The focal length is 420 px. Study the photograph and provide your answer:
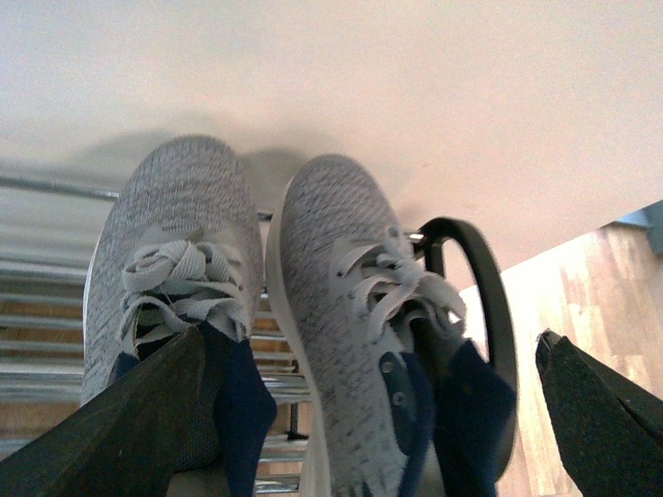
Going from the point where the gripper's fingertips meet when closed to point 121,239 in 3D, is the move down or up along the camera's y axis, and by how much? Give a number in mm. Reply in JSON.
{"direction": "up", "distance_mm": 29}

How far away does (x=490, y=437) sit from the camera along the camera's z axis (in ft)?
0.56

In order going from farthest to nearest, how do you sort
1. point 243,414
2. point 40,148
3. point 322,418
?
1. point 40,148
2. point 322,418
3. point 243,414

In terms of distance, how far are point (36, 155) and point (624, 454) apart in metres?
0.34

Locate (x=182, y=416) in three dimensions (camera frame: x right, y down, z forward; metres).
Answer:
(-0.032, 0.035, 0.089)

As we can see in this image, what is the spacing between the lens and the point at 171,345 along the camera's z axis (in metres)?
0.09

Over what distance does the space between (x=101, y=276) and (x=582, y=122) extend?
1.085 feet

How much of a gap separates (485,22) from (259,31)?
11.9 cm

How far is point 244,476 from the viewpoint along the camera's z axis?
0.502ft

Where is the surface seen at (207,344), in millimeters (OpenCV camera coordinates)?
(-47, 34, 156)

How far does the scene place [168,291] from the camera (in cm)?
15.9

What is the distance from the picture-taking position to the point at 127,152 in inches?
10.91

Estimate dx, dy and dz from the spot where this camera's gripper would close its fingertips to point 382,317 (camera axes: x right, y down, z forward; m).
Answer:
(0.014, 0.006, 0.079)

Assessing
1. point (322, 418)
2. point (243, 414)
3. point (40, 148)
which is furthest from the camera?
point (40, 148)

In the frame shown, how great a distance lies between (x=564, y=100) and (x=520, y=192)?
0.368ft

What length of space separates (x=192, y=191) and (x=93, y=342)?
0.09 metres

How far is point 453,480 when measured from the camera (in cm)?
18.4

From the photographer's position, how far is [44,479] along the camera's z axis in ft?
0.19

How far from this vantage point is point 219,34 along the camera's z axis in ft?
0.68

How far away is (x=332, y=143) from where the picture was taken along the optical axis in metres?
0.29

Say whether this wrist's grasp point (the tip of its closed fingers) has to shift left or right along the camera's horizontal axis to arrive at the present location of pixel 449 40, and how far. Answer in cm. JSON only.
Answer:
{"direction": "right", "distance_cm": 5.6}

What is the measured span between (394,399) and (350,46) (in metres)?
0.18

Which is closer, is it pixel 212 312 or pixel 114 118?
pixel 212 312

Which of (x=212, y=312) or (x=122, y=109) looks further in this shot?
(x=122, y=109)

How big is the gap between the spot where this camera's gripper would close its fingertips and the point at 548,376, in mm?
42

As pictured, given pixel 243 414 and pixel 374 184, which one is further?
pixel 374 184

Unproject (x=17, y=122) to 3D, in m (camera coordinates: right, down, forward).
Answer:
(-0.191, -0.080, 0.249)
